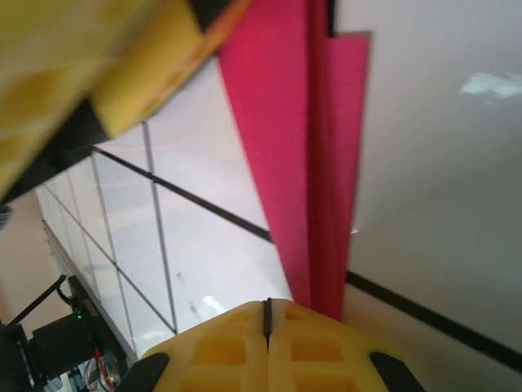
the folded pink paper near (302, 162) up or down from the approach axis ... Up.
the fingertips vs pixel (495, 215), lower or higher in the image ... Lower.
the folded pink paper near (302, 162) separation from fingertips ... 0.05 m.
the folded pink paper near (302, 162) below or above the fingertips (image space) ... Above.
